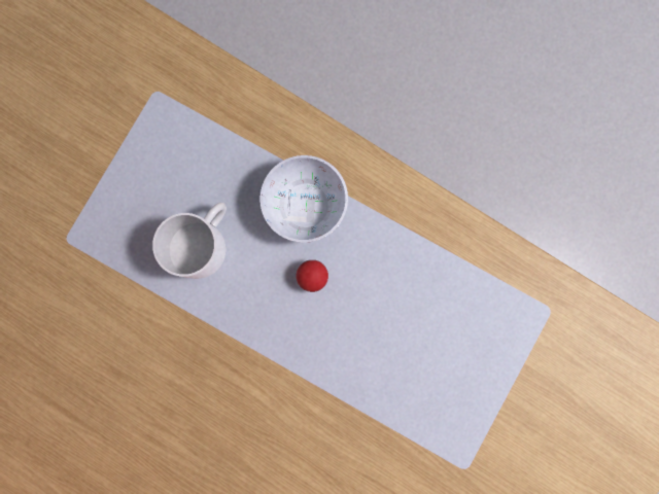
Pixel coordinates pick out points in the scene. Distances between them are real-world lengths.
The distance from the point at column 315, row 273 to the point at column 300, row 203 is 11 cm.
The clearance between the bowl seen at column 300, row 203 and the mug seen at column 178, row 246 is 5 cm.
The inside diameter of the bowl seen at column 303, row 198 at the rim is 11 cm.
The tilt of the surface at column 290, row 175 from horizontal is 61 degrees.
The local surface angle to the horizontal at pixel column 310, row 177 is 54 degrees.
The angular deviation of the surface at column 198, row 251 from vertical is 90 degrees.
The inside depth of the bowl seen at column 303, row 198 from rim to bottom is 5 cm.
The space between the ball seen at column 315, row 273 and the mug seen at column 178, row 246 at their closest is 10 cm.
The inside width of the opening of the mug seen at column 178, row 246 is 7 cm.
